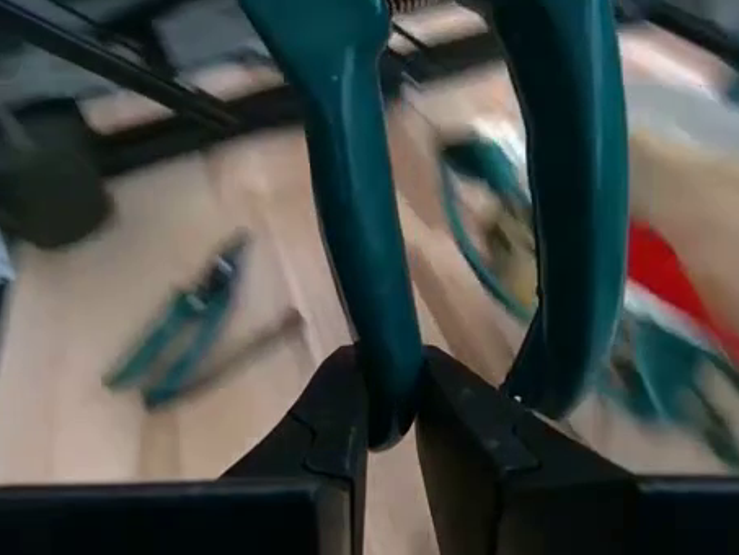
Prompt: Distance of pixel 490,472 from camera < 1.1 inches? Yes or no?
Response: No.

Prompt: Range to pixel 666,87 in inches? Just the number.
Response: 10.5

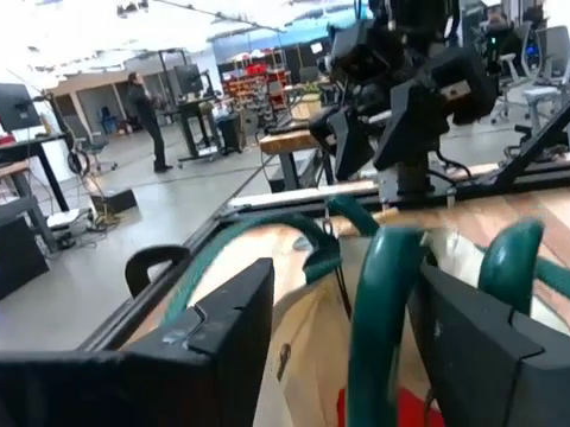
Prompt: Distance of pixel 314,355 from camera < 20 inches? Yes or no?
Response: Yes.

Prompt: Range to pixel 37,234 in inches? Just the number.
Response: 156.8

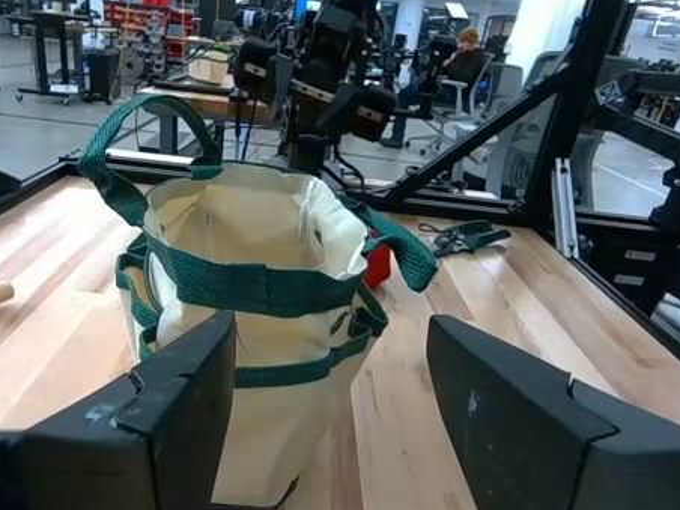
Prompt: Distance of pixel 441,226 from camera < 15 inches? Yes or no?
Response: No.

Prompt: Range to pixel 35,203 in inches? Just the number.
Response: 24.0

